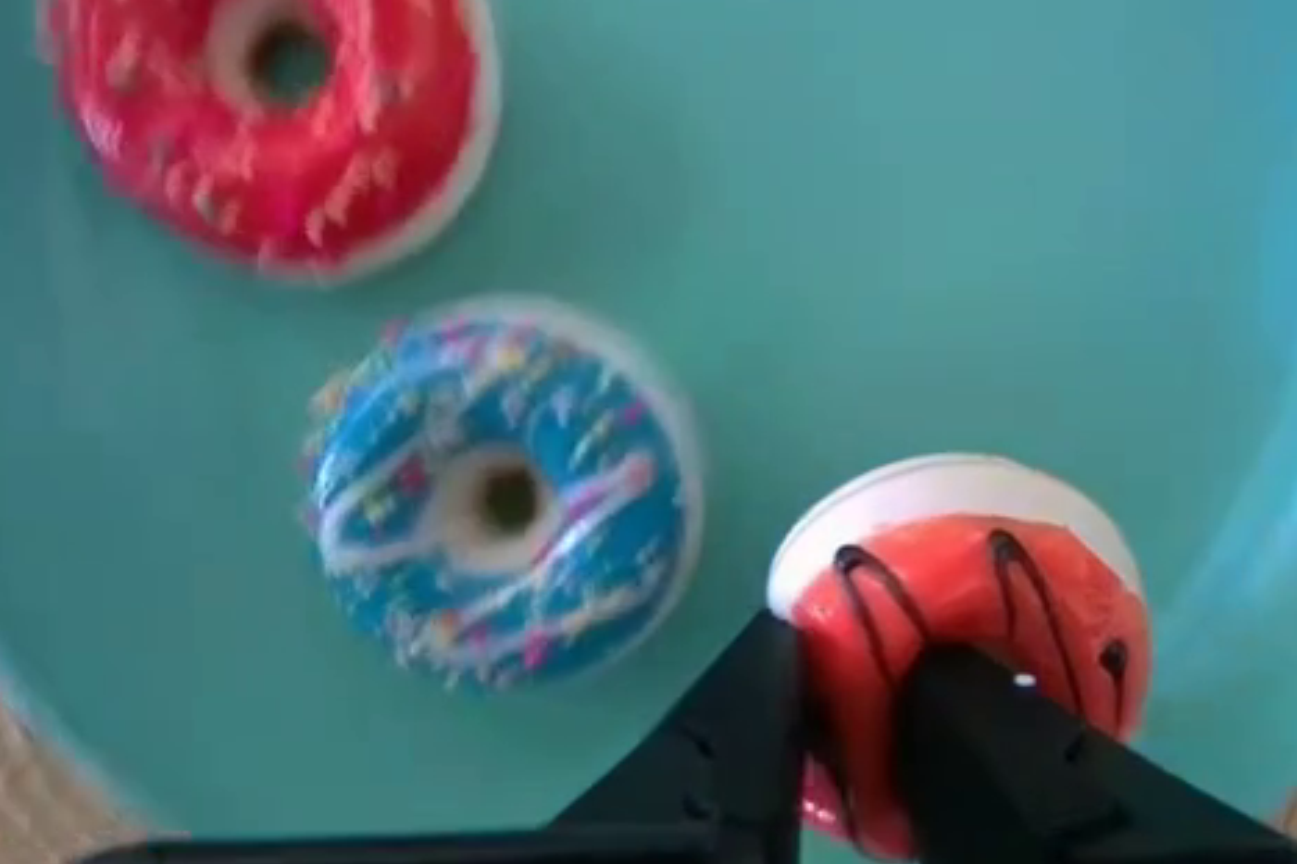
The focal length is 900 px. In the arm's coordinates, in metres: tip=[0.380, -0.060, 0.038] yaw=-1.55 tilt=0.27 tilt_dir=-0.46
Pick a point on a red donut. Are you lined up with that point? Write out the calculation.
Red donut: pixel (973, 612)
Going straight down, the gripper lands at: (860, 654)
Gap right in the picture ≈ 0.008 m
Gap up in the picture ≈ 0.009 m
Picture right, in the arm's axes = (cos(yaw), sin(yaw)) = (cos(-1.55), sin(-1.55)) = (0.021, -1.000)
Picture up, in the arm's axes = (-sin(yaw), cos(yaw)) = (1.000, 0.021)
Move = gap right · picture right + gap up · picture up = 0.008 · (0.021, -1.000) + 0.009 · (1.000, 0.021) = (0.009, -0.008) m
Target = tip + move = (0.380, -0.060) + (0.009, -0.008) = (0.389, -0.068) m
Distance to move = √(0.009² + (-0.008)²) = 0.012 m
Lined up (within 0.02 m)? 0.012 < 0.02, so yes
